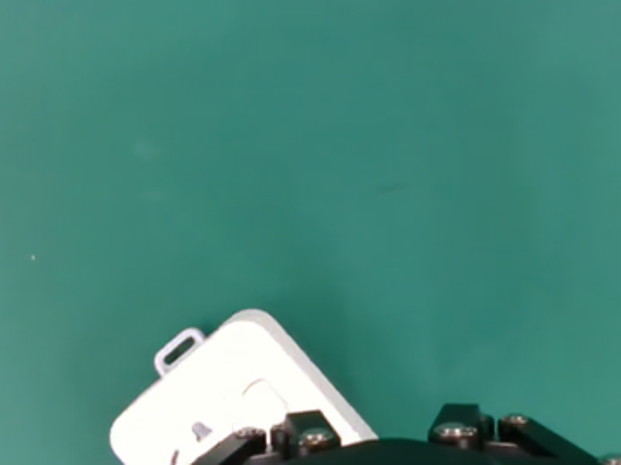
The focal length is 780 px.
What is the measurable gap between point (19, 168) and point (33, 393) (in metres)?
0.09

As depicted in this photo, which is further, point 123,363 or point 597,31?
point 123,363

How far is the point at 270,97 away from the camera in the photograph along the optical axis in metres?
0.32

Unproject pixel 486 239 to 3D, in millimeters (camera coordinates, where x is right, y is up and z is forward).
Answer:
(72, -3, 315)

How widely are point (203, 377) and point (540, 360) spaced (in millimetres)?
135

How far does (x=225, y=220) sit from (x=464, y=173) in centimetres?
9.9

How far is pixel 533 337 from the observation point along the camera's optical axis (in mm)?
316

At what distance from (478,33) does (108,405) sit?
21.4 cm

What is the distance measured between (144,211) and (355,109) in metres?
0.10

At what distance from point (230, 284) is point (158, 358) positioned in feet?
0.13

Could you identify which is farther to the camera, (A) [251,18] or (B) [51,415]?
(B) [51,415]

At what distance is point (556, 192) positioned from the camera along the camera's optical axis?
1.018 ft

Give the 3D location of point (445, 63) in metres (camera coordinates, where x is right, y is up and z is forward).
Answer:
(0.054, 0.068, 0.310)

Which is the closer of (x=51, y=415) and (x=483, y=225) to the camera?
(x=483, y=225)

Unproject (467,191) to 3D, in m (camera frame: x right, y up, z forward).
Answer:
(0.064, 0.017, 0.314)

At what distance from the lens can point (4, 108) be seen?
0.33 meters

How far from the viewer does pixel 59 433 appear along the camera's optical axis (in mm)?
336

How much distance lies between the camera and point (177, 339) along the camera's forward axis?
324 mm

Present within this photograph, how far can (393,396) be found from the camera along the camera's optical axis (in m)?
0.32

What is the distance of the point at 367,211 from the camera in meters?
0.32

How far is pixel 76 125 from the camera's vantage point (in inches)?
12.83
